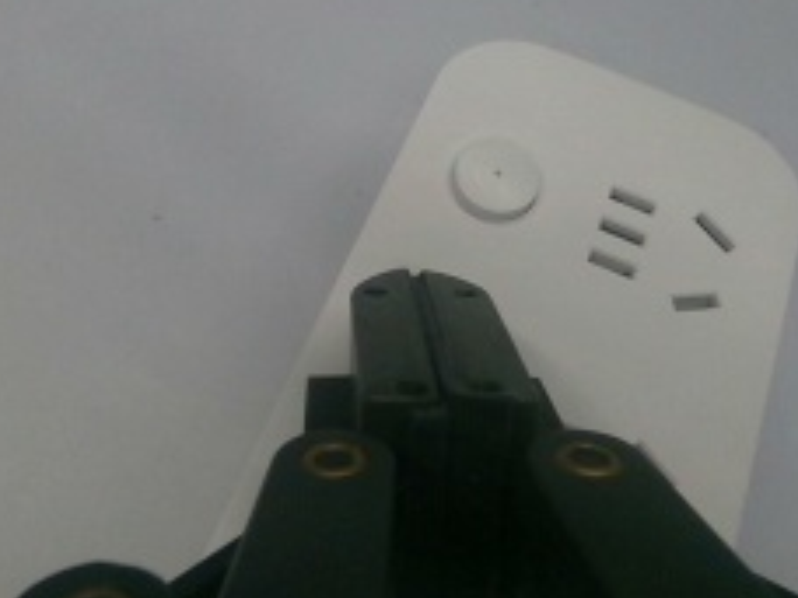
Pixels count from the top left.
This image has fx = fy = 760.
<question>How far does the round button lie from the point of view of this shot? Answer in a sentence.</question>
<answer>The depth is 12.4 cm.</answer>
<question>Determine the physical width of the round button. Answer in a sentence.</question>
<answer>That'd be about 1.5 cm.</answer>
